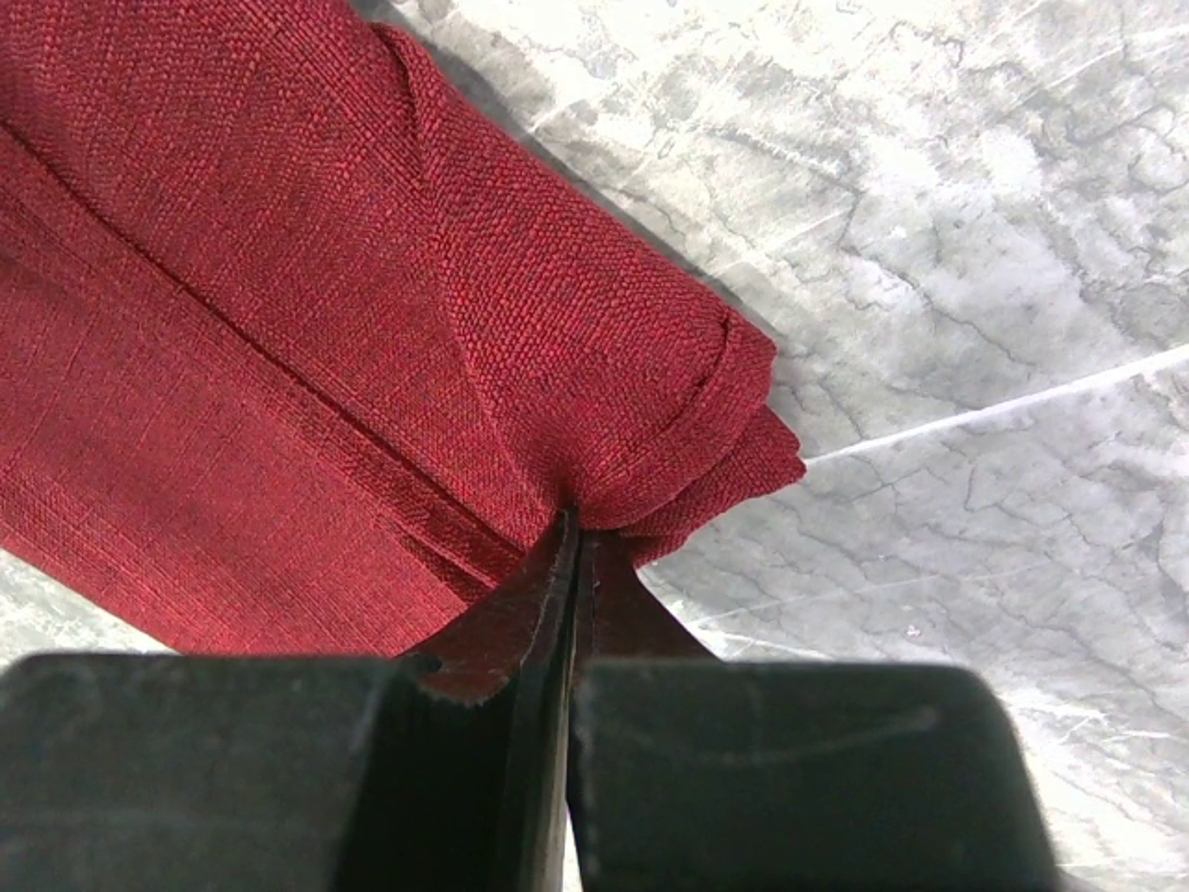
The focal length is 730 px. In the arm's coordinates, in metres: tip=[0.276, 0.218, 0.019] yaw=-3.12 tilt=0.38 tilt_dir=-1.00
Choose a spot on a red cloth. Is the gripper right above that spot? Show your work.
Red cloth: at (324, 342)
Going straight down, the gripper lands at: (587, 519)
Gap right in the picture: about -0.050 m
Gap up in the picture: about 0.038 m
Picture right, in the arm's axes = (cos(yaw), sin(yaw)) = (cos(-3.12), sin(-3.12)) = (-1.000, -0.022)
Picture up, in the arm's axes = (-sin(yaw), cos(yaw)) = (0.022, -1.000)
Move = gap right * picture right + gap up * picture up = -0.050 * (-1.000, -0.022) + 0.038 * (0.022, -1.000) = (0.051, -0.037) m
Goal = tip + move = (0.276, 0.218) + (0.051, -0.037) = (0.327, 0.181) m
Distance to move = sqrt(0.051^2 + (-0.037)^2) = 0.063 m
Lined up (within 0.02 m)? 0.063 >= 0.02, so no
